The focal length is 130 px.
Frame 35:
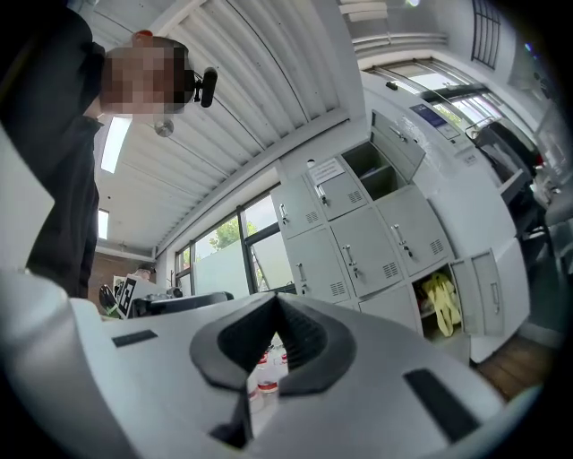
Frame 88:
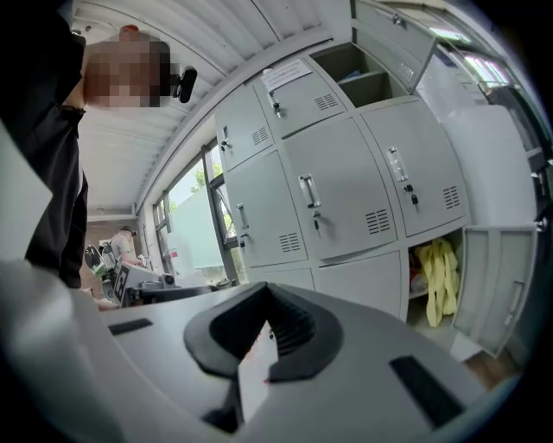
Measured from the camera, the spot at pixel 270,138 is 47 cm away.
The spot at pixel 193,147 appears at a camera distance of 165 cm.
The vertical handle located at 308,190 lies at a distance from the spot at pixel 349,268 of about 29 cm.
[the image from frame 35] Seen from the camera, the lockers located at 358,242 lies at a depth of 68 cm.
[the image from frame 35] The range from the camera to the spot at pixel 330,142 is 148 cm.
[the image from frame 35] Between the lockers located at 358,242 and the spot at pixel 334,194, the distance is 33 cm.
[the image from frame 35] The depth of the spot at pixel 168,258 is 290 cm.
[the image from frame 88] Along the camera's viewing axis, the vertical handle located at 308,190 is 40 cm out.
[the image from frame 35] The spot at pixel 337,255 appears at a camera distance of 72 cm.
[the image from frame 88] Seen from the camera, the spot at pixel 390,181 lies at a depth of 30 cm.
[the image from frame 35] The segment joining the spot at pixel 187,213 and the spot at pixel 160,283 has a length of 221 cm.
